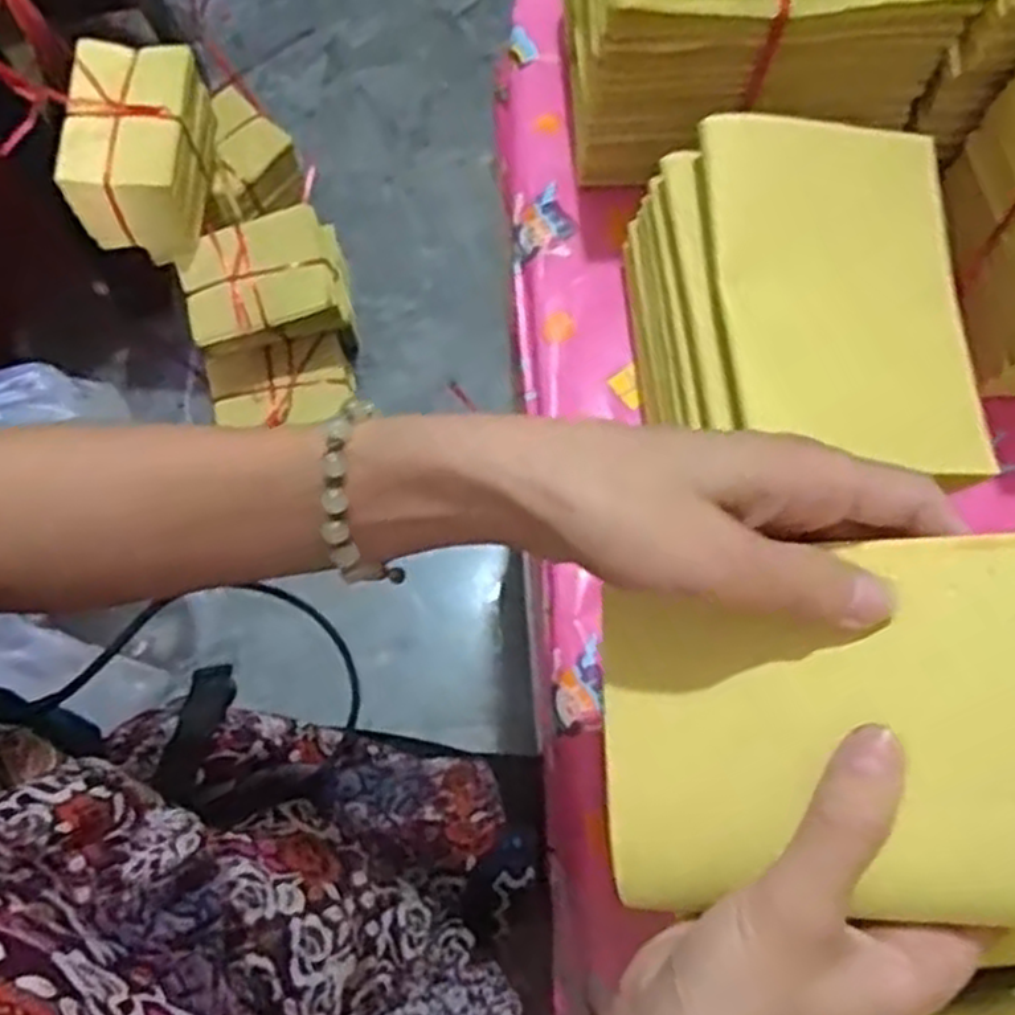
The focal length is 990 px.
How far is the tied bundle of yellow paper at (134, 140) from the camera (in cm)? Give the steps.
Endpoints: (156, 45), (156, 266)
Real span: about 23.7 cm
Apparent span = 266 - 45 = 221 px
Depth = focal length * real span / apparent span = 990 * 23.7 / 221 = 106.2 cm
